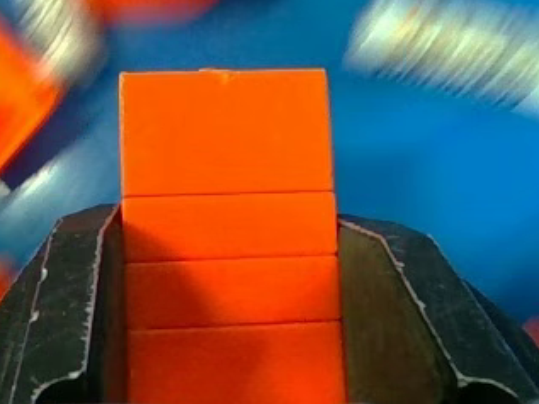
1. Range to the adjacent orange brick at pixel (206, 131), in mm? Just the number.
105
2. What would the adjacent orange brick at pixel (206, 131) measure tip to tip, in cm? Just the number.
3.3
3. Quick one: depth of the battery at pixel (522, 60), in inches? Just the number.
5.3
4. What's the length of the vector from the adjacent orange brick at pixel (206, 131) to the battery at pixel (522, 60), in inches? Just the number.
2.9
